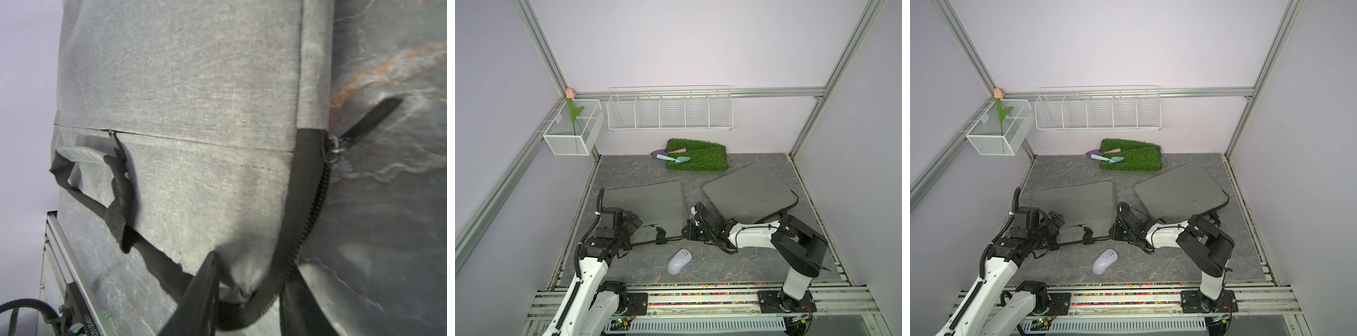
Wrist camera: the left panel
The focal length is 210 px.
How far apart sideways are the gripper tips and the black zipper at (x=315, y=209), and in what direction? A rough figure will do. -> Right: 3 centimetres.
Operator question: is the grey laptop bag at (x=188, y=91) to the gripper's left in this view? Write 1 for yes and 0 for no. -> 1
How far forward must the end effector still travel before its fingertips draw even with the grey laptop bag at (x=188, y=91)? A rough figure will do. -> Approximately 4 centimetres.
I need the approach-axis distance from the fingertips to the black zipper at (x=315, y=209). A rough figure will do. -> Approximately 1 centimetre.
